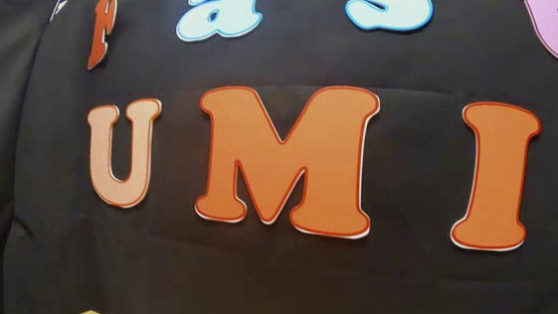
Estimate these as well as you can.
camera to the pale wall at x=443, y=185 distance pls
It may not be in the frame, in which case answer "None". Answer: None
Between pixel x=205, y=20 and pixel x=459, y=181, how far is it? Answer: 65.6 centimeters
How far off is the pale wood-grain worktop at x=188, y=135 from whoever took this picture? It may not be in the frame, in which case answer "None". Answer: None
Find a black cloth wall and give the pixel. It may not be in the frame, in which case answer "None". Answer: x=305, y=296
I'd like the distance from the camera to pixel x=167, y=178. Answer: 67.5 centimeters
